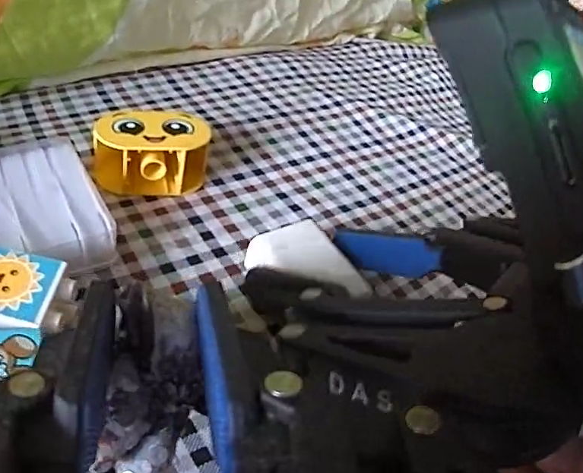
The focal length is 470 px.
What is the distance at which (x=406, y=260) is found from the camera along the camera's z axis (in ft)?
0.65

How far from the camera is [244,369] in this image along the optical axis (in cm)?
8.7

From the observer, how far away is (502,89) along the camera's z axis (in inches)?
3.30

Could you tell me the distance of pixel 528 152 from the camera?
0.09 metres

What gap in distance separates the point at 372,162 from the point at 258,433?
10.06 inches

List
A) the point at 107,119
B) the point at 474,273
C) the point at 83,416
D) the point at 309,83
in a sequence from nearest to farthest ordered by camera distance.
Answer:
the point at 83,416 → the point at 474,273 → the point at 107,119 → the point at 309,83

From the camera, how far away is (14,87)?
268 mm

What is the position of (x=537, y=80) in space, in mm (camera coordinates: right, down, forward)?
(50, -27, 79)

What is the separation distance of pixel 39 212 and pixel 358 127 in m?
0.24

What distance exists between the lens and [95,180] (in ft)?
0.76

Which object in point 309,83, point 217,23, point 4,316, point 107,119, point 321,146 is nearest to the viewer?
point 4,316

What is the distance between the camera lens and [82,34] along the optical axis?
0.832 ft

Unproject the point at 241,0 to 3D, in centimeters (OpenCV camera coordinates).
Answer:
(-3.2, -18.6, 33.4)

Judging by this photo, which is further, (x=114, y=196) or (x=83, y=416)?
(x=114, y=196)

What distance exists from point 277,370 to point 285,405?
1.2cm

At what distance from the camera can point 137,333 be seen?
111 millimetres

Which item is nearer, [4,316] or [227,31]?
[4,316]

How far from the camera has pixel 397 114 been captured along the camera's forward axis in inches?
14.67

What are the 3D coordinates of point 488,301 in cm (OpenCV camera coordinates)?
(5.7, 1.9, 12.4)

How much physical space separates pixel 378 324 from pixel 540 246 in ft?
0.19

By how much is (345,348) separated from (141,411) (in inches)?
2.13

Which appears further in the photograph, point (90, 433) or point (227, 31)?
point (227, 31)

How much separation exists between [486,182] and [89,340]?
1.043 ft
